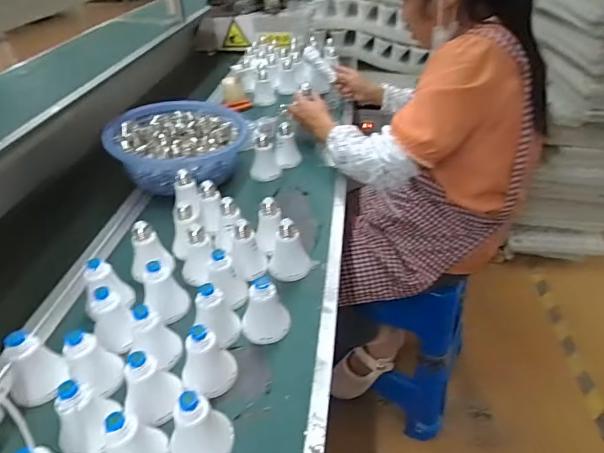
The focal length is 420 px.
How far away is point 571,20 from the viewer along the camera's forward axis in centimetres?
150.1

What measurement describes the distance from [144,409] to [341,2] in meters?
1.528

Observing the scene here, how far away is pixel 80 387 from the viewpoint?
16.78 inches

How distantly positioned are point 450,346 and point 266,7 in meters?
1.394

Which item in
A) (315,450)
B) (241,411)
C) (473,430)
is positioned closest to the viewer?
(315,450)

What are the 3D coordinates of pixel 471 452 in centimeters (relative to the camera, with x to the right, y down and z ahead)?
(45.9, 61.1, 114.0)

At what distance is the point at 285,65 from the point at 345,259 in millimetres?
710

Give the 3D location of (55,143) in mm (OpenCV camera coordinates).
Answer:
(-589, -198, 1005)

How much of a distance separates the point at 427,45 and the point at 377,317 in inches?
25.42

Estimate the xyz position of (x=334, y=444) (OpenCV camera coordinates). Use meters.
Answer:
(0.081, 0.549, 1.058)

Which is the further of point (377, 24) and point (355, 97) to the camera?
point (377, 24)

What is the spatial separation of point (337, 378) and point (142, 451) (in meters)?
0.731

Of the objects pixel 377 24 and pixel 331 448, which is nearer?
pixel 331 448

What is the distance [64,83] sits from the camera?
2249 mm

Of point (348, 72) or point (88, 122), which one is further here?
point (348, 72)

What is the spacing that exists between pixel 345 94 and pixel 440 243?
1.875 feet

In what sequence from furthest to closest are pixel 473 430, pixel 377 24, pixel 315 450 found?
pixel 377 24
pixel 473 430
pixel 315 450

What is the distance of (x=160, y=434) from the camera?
17.70 inches

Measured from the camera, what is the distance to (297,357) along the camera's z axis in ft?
1.755

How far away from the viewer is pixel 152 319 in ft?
1.665

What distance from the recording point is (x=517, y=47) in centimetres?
72.7

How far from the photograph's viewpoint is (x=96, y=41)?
2190mm

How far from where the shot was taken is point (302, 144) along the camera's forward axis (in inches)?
41.80
